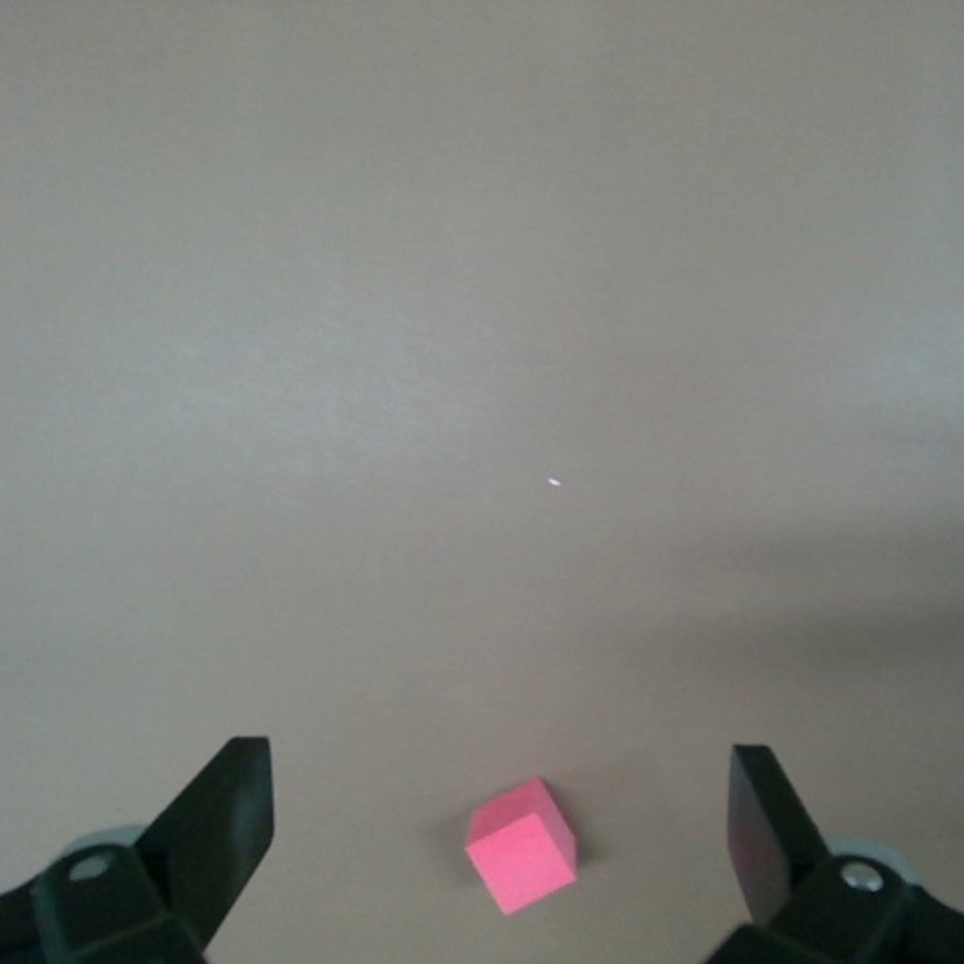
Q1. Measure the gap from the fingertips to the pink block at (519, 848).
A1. ~44.7 cm.

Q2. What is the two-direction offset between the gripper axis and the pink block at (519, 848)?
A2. Left: 1.3 cm, then down: 23.3 cm.

